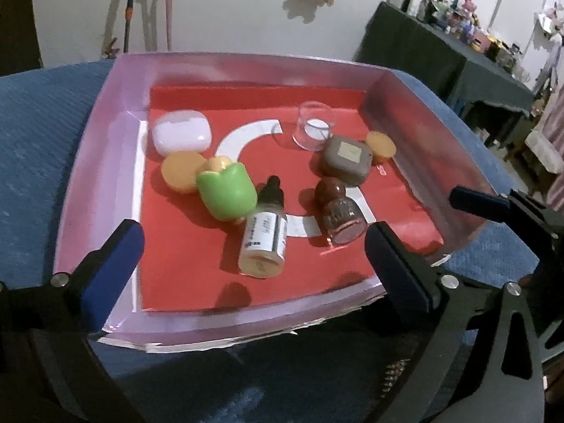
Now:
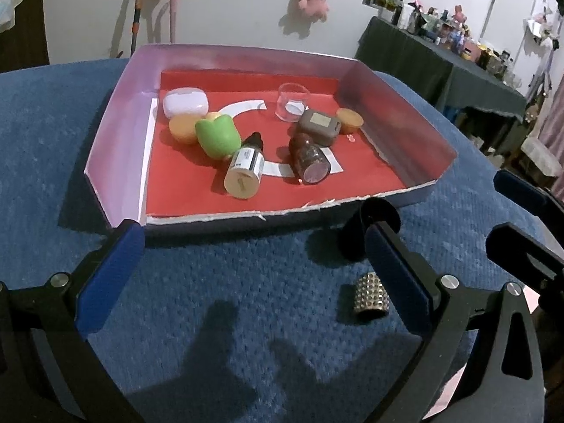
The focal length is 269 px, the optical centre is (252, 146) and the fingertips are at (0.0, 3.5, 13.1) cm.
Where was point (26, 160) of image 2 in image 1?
out of view
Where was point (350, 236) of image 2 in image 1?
[386, 317]
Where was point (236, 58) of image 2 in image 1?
[243, 68]
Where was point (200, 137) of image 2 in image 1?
[203, 193]
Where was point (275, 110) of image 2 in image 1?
[292, 134]
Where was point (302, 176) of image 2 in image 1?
[332, 235]
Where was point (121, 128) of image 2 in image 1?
[103, 165]
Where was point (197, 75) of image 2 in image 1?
[196, 90]
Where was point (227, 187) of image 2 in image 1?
[242, 267]
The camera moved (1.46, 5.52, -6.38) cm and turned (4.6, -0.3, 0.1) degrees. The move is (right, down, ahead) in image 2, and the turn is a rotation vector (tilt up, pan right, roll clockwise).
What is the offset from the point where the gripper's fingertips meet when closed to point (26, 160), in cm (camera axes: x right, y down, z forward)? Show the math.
Same point in image 1: out of view, so can't triangulate
Depth ≈ 20.4 cm
Right of the camera ≈ -23.3 cm
Down from the camera ≈ 1.5 cm
From the fingertips = (right, down, depth) - fingertips = (-23.3, 1.5, 20.4) - (0.0, 3.5, 13.1) = (-23.3, -2.0, 7.3) cm
Between the fingers? no
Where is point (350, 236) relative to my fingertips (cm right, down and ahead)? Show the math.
Same point in image 1: (386, 317)
Lens distortion: too large to triangulate
Depth ≈ 18.4 cm
Right of the camera ≈ 7.4 cm
Down from the camera ≈ 6.7 cm
From the fingertips = (right, down, depth) - fingertips = (7.4, 6.7, 18.4) - (0.0, 3.5, 13.1) = (7.4, 3.2, 5.3) cm
Between the fingers? no
